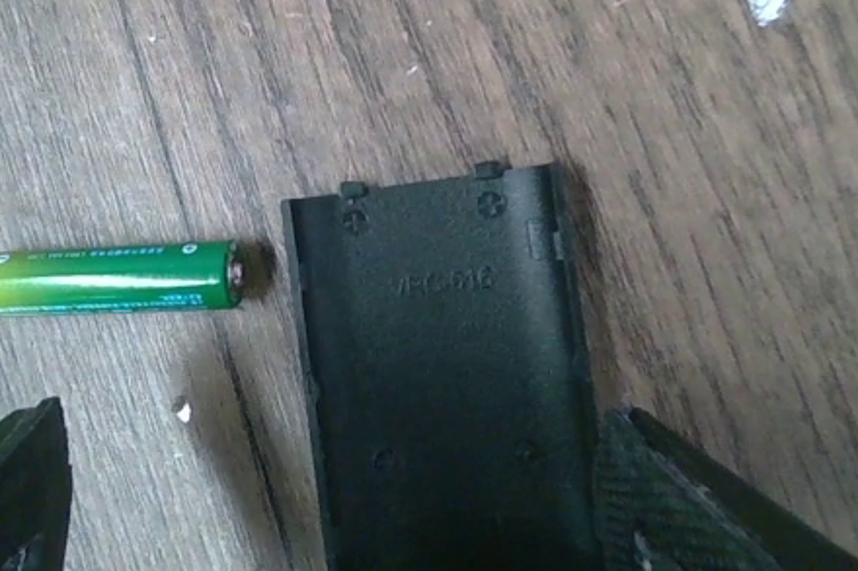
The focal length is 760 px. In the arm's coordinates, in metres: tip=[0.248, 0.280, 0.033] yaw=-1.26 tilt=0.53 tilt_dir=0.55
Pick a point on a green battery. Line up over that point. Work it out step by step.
Green battery: pixel (178, 277)
Going straight down, the gripper lands at: (374, 429)
Error right in the image: about -0.029 m
Error up in the image: about 0.021 m
Image right, in the arm's axes = (cos(yaw), sin(yaw)) = (cos(-1.26), sin(-1.26)) = (0.306, -0.952)
Image up, in the arm's axes = (-sin(yaw), cos(yaw)) = (0.952, 0.306)
Move = error right * image right + error up * image up = -0.029 * (0.306, -0.952) + 0.021 * (0.952, 0.306) = (0.011, 0.034) m
Target = tip + move = (0.248, 0.280) + (0.011, 0.034) = (0.259, 0.314) m
Length of the move = sqrt(0.011^2 + 0.034^2) = 0.036 m
Lined up to begin with (within 0.02 m)? 0.036 >= 0.02, so no
